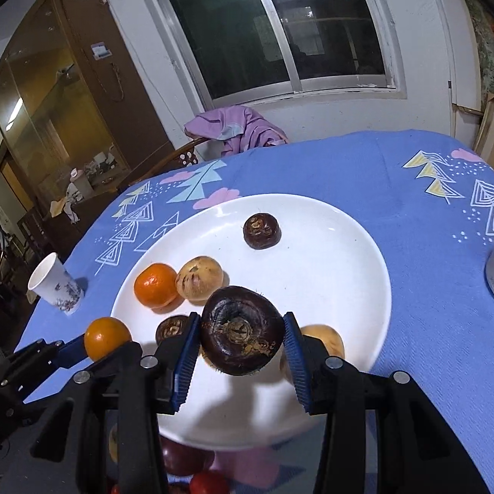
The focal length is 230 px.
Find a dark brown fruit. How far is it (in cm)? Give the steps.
Position in the image: (241, 331)
Opposite edges: (201, 316), (278, 349)
Span in the image = √((278 − 201)² + (349 − 316)²) = 84 px
True span ≈ 4.1 cm
Depth = focal length × true span / span in the image = 230 × 4.1 / 84 = 11.2 cm
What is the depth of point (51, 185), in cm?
129.1
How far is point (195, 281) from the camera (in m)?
0.200
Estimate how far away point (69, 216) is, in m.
1.124
